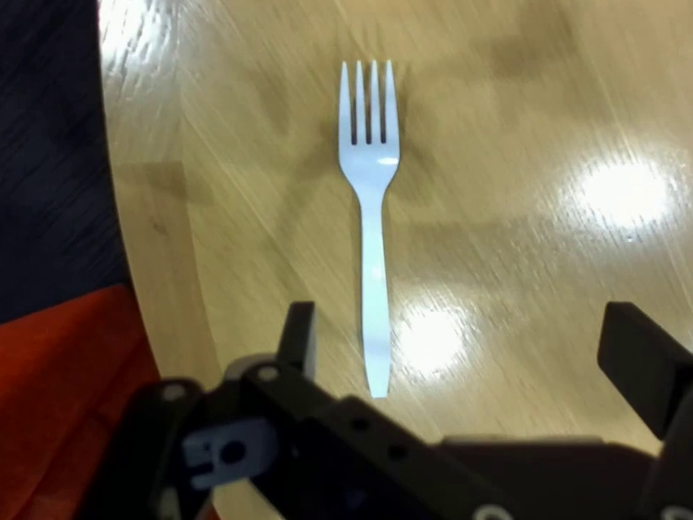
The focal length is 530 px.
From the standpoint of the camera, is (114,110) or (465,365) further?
(465,365)

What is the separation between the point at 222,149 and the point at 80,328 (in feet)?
1.34

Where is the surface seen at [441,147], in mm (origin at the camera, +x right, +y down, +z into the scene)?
(41, -48, 226)

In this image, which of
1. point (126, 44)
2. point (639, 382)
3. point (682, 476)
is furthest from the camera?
point (126, 44)

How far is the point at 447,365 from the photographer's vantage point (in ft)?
0.88

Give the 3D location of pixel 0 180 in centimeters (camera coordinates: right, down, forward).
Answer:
(-50.3, -11.6, 78.3)

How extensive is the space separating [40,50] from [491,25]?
0.72 metres

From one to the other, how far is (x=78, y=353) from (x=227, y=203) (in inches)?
14.37

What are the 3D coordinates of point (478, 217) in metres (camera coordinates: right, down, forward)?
(0.060, -0.019, 0.237)

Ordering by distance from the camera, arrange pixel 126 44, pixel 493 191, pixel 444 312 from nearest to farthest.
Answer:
pixel 126 44 < pixel 493 191 < pixel 444 312

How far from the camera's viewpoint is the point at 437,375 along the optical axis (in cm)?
27.0

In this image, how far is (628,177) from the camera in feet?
0.76

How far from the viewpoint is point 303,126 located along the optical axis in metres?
0.22

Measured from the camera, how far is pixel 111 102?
0.719ft

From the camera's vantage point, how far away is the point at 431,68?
214mm

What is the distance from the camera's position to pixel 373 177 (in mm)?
226

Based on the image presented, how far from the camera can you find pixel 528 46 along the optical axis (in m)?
0.21

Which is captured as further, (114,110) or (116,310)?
(116,310)

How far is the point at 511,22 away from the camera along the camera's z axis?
0.21m

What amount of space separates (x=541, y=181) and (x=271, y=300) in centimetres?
13.4

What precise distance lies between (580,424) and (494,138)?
0.16 m

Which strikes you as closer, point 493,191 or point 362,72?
point 362,72

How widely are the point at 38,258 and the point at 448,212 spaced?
31.02 inches
